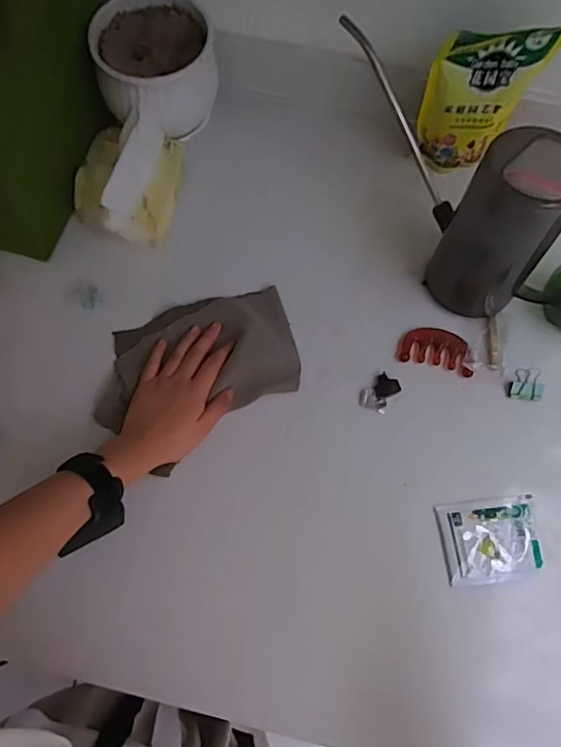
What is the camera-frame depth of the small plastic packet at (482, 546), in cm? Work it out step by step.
Opposite edges: (441, 549), (536, 531)
Real span parallel to the image plane ≈ 9.3 cm
Span in pixels = √((536 − 441)² + (549 − 531)²) = 97 px
Focal length ≈ 540 px
Depth = focal length × real span ÷ span in pixels = 540 × 9.3 ÷ 97 = 51.8 cm
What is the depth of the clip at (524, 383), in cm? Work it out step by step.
Opposite edges: (505, 387), (544, 387)
Real span parallel to the image plane ≈ 4.1 cm
Span in pixels = 544 − 505 = 39 px
Depth = focal length × real span ÷ span in pixels = 540 × 4.1 ÷ 39 = 56.8 cm
